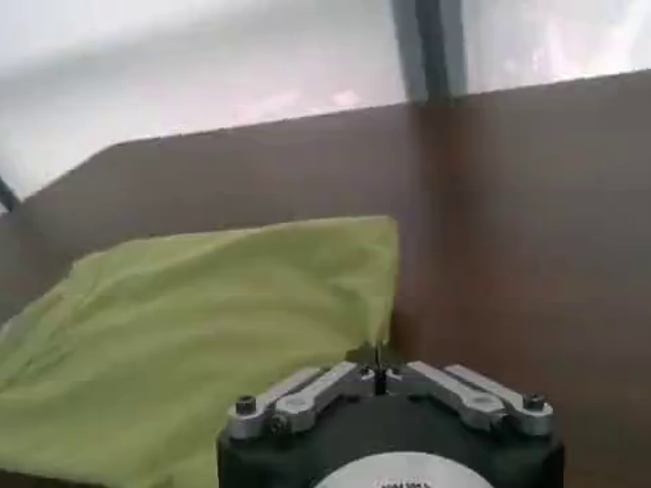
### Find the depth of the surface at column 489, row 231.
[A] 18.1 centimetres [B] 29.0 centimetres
B

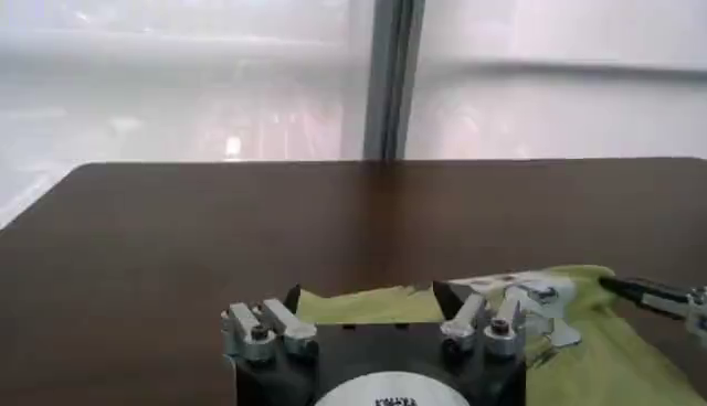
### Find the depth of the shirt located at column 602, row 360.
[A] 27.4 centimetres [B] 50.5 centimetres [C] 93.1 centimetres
A

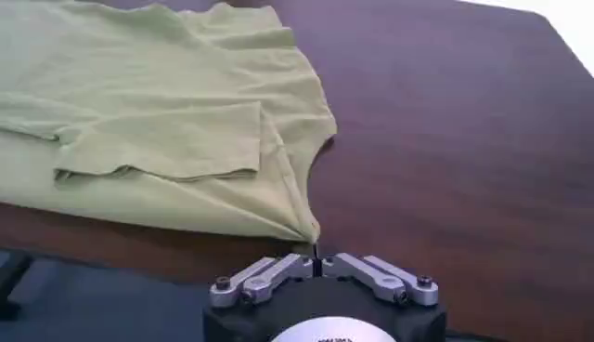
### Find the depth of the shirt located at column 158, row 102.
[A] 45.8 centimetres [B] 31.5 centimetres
B

